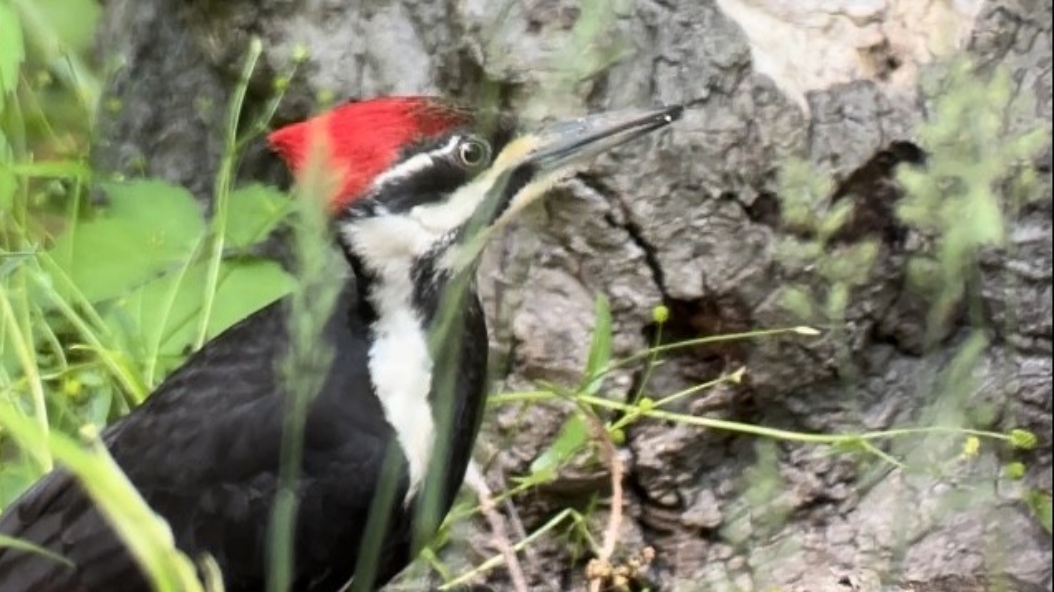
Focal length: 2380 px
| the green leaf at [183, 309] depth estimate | 80.5 centimetres. |
